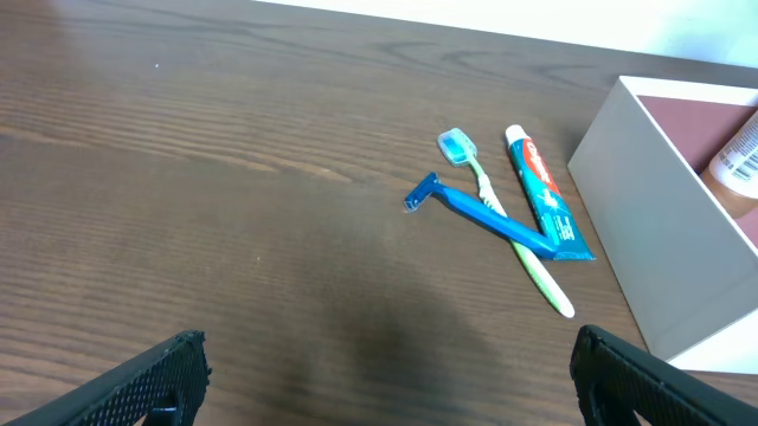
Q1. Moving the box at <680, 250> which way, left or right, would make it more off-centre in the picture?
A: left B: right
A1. B

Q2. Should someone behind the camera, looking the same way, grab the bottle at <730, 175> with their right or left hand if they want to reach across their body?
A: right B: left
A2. B

